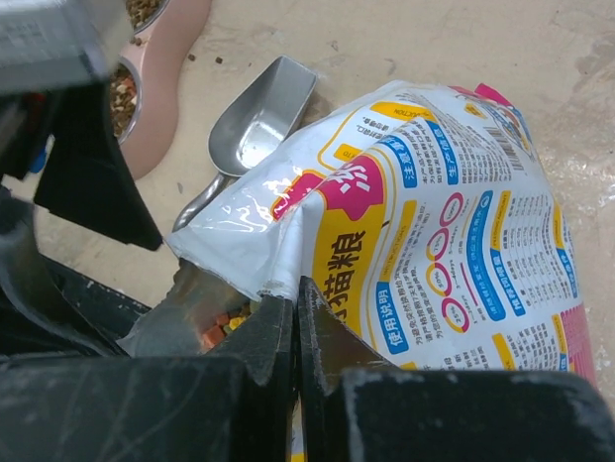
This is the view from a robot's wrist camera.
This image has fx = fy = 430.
How far off is the metal scoop at (258, 114) from whoever took this picture? No need to be exact. Don't use digits. Four hundred eighty-eight millimetres
the depth at the spot at (476, 40)? No need to be exact. Don't use digits. Four hundred thirty-three millimetres
How far is the pet food bag at (427, 228) from me, looking through this camera? No need to be exact. Don't use digits. Two hundred three millimetres
Between the pet food bag at (427, 228) and the metal scoop at (258, 114), what's the distance? No need to be exact. Don't use digits. Three hundred thirty-three millimetres
please estimate depth for the spot at (472, 127)
No need to be exact. Don't use digits. Two hundred forty-six millimetres
What's the depth to the spot at (468, 344)? No need to be exact. Don't use digits. Two hundred five millimetres
Which one is farther, camera-wise: the spot at (531, 54) or the spot at (448, 311)? The spot at (531, 54)
